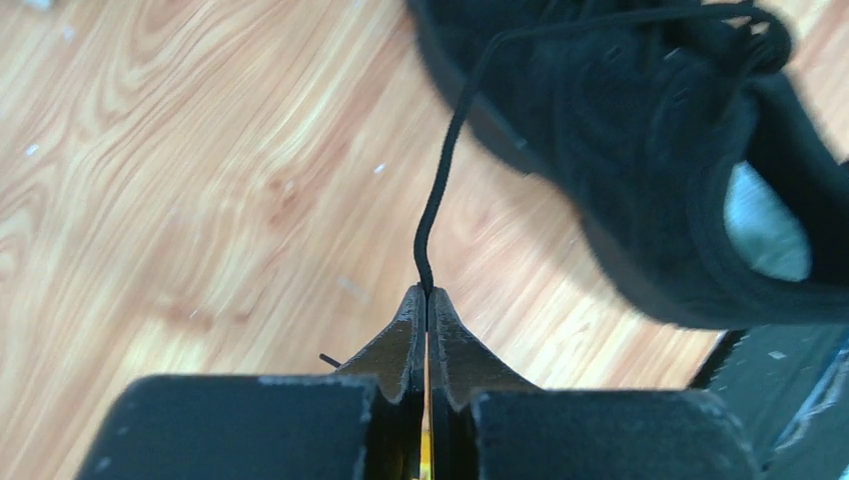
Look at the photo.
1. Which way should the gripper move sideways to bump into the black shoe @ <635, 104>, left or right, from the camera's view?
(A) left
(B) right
B
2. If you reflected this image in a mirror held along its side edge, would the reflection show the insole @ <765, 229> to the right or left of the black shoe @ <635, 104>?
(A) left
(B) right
A
